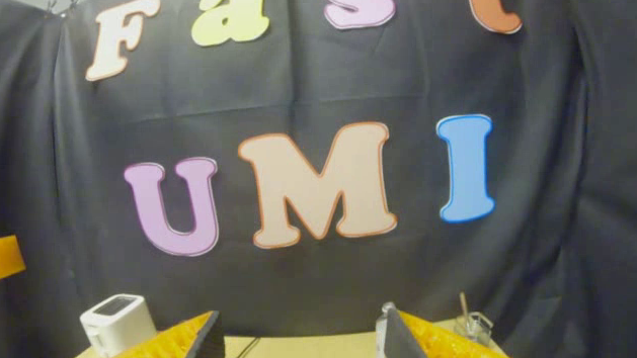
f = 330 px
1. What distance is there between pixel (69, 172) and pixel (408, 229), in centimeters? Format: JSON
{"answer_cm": 104}
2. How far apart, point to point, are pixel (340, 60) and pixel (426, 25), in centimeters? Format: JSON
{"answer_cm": 27}
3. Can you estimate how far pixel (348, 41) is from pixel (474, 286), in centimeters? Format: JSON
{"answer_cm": 84}
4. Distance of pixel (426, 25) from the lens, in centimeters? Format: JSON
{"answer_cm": 75}
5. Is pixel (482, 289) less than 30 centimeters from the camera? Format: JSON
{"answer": false}
